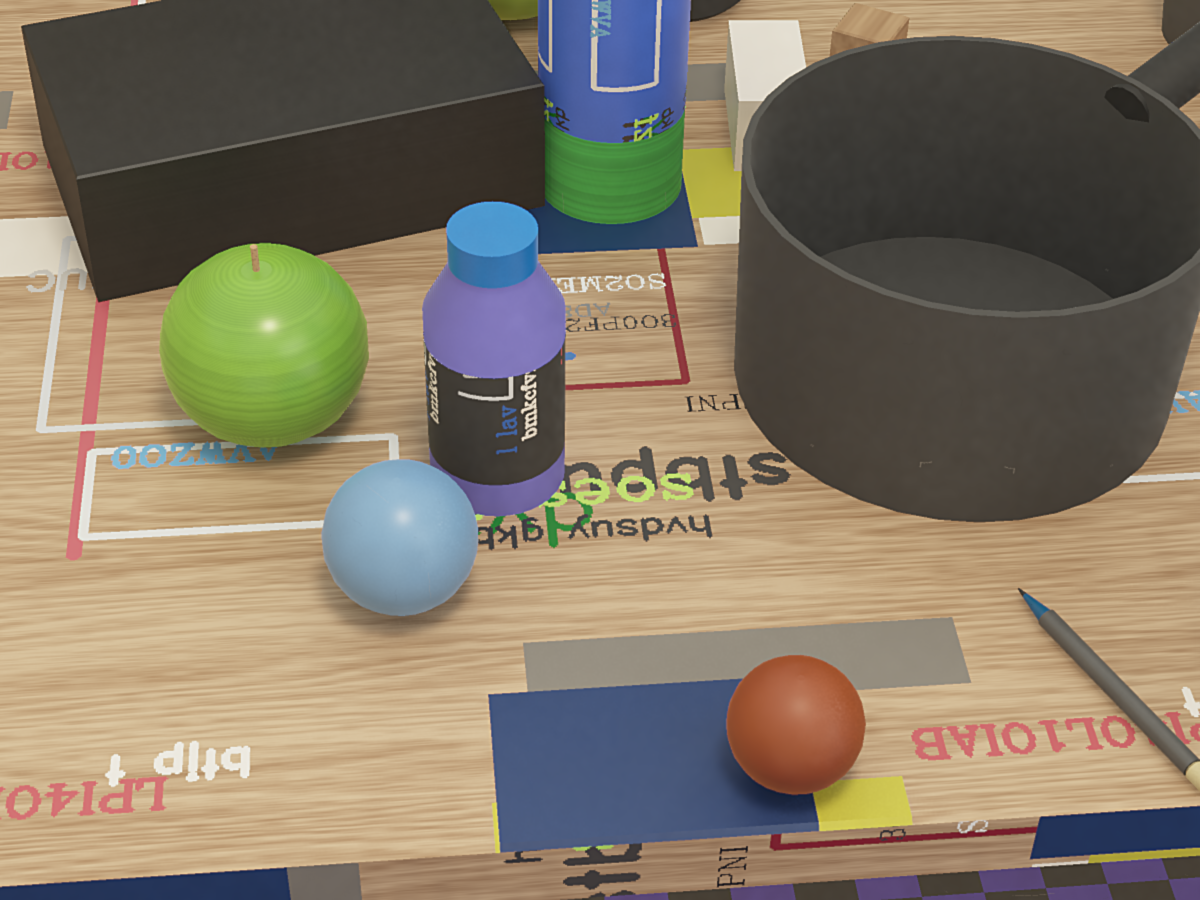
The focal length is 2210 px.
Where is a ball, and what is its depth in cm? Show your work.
Location: (399, 537)
Edges: (330, 572), (469, 502)
Size in the image = √((469 − 330)² + (572 − 502)²) = 156 px
Physical size ≈ 5.1 cm
Distance = focal length × physical size / size in the image = 2210 × 5.1 / 156 = 72.2 cm
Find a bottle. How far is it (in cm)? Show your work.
Location: (496, 363)
Edges: (424, 359), (565, 359)
Size in the image = 565 − 424 = 141 px
Physical size ≈ 4.8 cm
Distance = focal length × physical size / size in the image = 2210 × 4.8 / 141 = 75.2 cm
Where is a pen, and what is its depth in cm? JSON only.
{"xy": [1117, 690], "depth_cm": 71.3}
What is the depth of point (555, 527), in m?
0.774
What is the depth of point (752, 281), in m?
0.780
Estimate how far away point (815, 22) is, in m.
1.023
